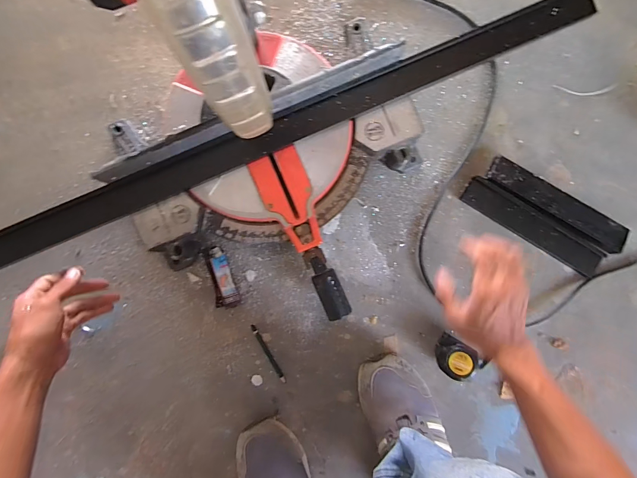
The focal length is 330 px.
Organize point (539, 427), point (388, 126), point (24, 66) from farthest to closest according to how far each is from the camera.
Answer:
point (24, 66) → point (388, 126) → point (539, 427)

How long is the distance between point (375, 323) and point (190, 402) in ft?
1.093

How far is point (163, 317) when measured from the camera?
55.0 cm

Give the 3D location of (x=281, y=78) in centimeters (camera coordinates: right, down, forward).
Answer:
(-5.1, -21.9, 45.5)

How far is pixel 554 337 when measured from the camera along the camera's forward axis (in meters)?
0.560

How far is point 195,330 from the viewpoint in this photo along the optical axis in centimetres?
55.2

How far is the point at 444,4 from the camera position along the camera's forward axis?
1.816 feet

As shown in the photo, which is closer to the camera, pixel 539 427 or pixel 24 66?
pixel 539 427

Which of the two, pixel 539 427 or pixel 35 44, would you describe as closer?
pixel 539 427

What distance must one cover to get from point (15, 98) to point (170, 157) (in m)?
0.309

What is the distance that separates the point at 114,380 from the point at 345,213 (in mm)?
473

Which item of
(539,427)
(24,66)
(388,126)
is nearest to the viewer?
(539,427)

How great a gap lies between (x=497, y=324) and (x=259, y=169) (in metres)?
0.371

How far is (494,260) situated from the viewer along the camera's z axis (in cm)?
41.1

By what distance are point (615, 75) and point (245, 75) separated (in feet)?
2.203

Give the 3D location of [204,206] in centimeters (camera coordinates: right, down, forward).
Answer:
(-16.8, -4.8, 49.0)

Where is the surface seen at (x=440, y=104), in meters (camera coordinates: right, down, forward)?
(0.203, -0.225, 0.559)

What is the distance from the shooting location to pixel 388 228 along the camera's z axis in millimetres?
558

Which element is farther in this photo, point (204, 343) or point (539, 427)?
point (204, 343)

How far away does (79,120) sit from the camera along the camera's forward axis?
0.544 meters

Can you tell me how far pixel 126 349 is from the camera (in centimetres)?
55.2

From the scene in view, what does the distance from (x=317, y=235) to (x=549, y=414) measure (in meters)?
0.347

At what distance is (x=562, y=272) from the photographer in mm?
560
